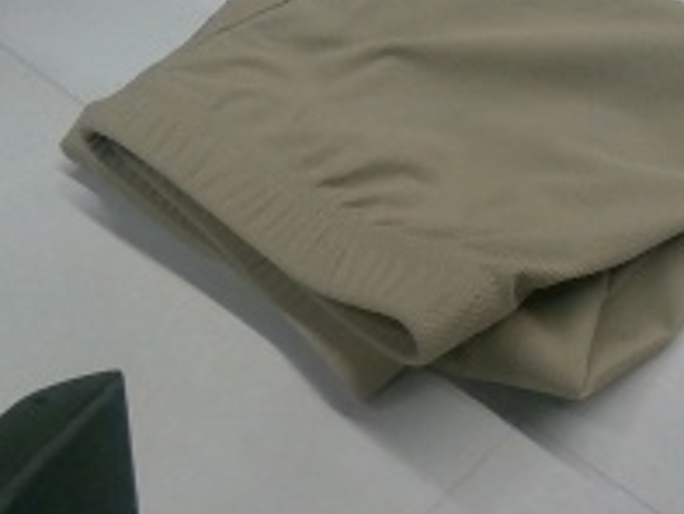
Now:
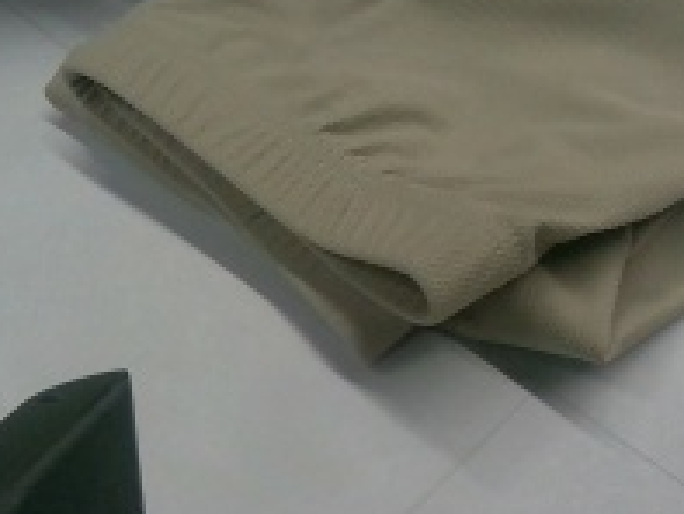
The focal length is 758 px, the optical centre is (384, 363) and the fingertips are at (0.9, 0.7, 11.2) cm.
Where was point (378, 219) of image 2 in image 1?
[372, 267]
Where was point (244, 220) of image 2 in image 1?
[248, 267]
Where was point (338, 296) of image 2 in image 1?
[335, 338]
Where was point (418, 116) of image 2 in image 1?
[409, 170]
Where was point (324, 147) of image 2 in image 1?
[322, 200]
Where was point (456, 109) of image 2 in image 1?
[444, 163]
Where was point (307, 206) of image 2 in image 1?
[306, 255]
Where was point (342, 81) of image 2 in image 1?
[338, 137]
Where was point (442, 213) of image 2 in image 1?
[430, 262]
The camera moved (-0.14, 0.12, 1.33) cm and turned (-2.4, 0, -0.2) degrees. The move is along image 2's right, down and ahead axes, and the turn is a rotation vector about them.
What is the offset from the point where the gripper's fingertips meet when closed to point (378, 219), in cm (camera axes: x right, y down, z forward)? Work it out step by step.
Same point in image 1: (372, 267)
Lens distortion: small
With the camera's turn undone = (372, 267) rotated by (2.4, 0, 0.2) degrees = (372, 235)
Disparity in y = 235 − 219 = 16 px
Pixels from centre = 235 − 363 = -128 px
Depth = (focal length × move down − pixels from centre × move ahead) / disparity = (758 × 0.12 − (-128) × 1.33) / 16 = (90.96 − (-170.24)) / 16 = 261.2 / 16 = 16.3 cm
Right of the camera = (x − centre x) × depth / focal length = (378 − 384) × 16.3 / 758 = -0.1 cm
Down from the camera = (y − centre y) × depth / focal length = (219 − 363) × 16.3 / 758 = -3.1 cm
Offset = (right, down, depth) − fingertips = (-0.1, -3.1, 16.3) − (0.9, 0.7, 11.2) = (-1.0, -3.8, 5.1) cm
Would the fingertips close on that exact spot? no
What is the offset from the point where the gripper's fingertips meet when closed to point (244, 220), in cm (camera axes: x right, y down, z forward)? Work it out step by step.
Same point in image 1: (248, 267)
Lens distortion: small
With the camera's turn undone = (248, 267) rotated by (2.4, 0, 0.2) degrees = (248, 234)
Disparity in y = 234 − 220 = 14 px
Pixels from centre = 234 − 363 = -129 px
Depth = (focal length × move down − pixels from centre × move ahead) / disparity = (758 × 0.12 − (-129) × 1.33) / 14 = (90.96 − (-171.57)) / 14 = 262.53 / 14 = 18.8 cm
Right of the camera = (x − centre x) × depth / focal length = (244 − 384) × 18.8 / 758 = -3.5 cm
Down from the camera = (y − centre y) × depth / focal length = (220 − 363) × 18.8 / 758 = -3.5 cm
Offset = (right, down, depth) − fingertips = (-3.5, -3.5, 18.8) − (0.9, 0.7, 11.2) = (-4.4, -4.2, 7.6) cm
Would the fingertips close on that exact spot? no
